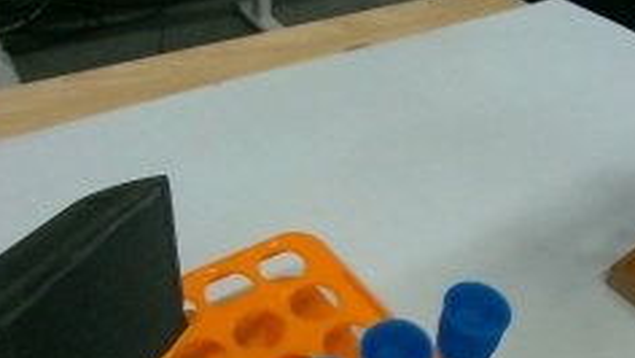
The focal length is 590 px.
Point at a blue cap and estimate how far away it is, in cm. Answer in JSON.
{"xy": [474, 313], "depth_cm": 13.8}
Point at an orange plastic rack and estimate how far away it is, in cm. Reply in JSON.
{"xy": [281, 305], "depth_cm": 21.4}
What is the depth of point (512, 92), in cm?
46.5
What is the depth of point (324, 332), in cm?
20.8
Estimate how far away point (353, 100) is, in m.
0.426
